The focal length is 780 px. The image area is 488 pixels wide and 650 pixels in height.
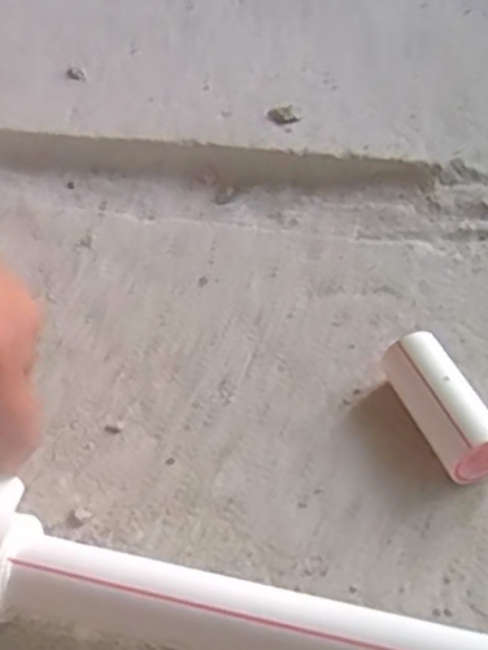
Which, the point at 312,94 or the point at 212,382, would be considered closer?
the point at 212,382

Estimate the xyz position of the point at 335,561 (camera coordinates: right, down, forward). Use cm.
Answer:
(3.3, 8.5, 28.5)

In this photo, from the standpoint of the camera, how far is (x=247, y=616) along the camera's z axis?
23.9 cm

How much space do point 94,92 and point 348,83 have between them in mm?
169

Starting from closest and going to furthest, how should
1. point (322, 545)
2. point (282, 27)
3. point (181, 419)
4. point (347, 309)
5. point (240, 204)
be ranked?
point (322, 545)
point (181, 419)
point (347, 309)
point (240, 204)
point (282, 27)

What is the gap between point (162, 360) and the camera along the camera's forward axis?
0.35m

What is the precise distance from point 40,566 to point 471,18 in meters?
0.47

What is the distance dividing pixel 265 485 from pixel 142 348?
9.2 cm

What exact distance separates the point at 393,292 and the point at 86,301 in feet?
0.49

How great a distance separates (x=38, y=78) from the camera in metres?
0.55

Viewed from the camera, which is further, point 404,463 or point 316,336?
point 316,336

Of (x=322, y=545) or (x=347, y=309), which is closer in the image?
(x=322, y=545)

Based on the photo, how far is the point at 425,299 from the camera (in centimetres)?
37.0

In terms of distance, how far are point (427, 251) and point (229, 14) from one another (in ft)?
0.94

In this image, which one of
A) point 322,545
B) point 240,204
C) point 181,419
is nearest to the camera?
point 322,545

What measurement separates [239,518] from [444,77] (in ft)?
1.09

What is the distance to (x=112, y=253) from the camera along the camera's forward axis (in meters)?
0.41

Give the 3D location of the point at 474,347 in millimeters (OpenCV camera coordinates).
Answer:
(101, 10, 350)

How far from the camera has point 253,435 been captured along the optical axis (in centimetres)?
32.4

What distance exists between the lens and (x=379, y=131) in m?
0.47

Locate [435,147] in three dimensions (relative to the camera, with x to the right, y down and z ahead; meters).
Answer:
(0.109, -0.101, 0.450)

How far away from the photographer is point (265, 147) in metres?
0.47

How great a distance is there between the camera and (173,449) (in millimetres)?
321
